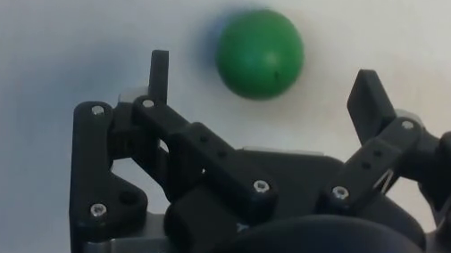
Width across the ball at pixel <259, 53>, please.
Options: 7.2 centimeters | 4.2 centimeters
Answer: 4.2 centimeters
